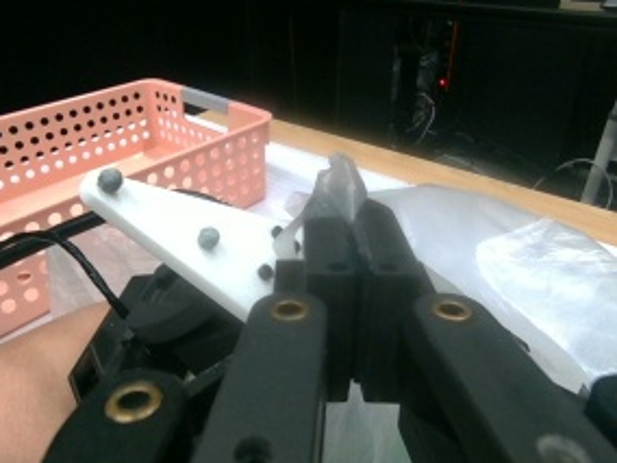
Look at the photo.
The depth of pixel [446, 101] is 198.0 cm.
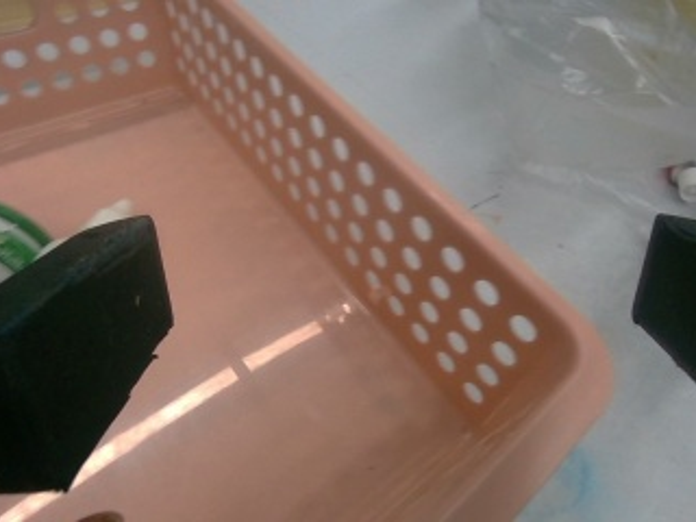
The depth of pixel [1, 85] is 24.6 cm.
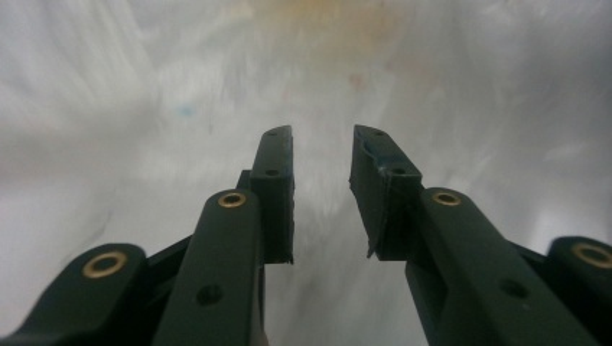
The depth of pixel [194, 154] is 16.7 cm.
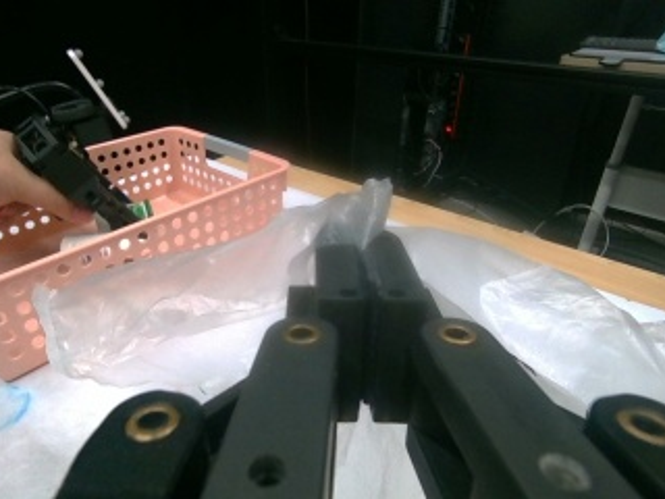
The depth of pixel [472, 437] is 5.7 cm.
